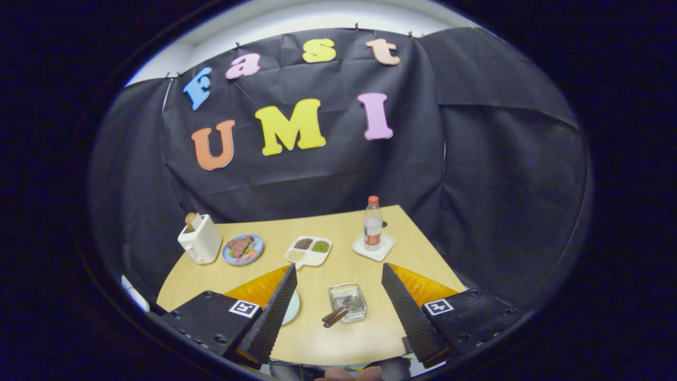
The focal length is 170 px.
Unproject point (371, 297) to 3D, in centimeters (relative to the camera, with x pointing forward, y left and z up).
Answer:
(38.5, -7.7, -33.0)

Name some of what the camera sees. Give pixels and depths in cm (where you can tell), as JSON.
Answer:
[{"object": "wire cutlery holder", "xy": [347, 301]}, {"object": "plate", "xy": [292, 308], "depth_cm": 34.4}, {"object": "counter", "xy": [338, 227], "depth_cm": 75.2}]

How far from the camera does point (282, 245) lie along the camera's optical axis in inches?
25.62

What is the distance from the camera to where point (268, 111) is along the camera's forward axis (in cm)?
76.1

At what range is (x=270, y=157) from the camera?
85.1 cm

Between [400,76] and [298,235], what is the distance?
1142mm

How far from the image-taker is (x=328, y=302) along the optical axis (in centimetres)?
38.1

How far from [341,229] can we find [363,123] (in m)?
0.639

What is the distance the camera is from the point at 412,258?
1.666 ft

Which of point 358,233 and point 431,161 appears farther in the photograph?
point 431,161

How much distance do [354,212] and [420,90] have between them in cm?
93.1

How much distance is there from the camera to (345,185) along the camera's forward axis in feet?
3.151

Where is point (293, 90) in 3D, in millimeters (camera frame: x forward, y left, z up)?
(731, 272, 647)

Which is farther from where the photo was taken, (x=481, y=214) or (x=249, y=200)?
(x=249, y=200)

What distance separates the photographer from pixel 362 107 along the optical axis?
0.814 meters

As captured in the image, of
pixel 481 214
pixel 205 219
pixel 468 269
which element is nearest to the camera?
pixel 205 219

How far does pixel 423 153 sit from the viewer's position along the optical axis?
3.024ft

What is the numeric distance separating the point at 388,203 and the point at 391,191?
9.5cm
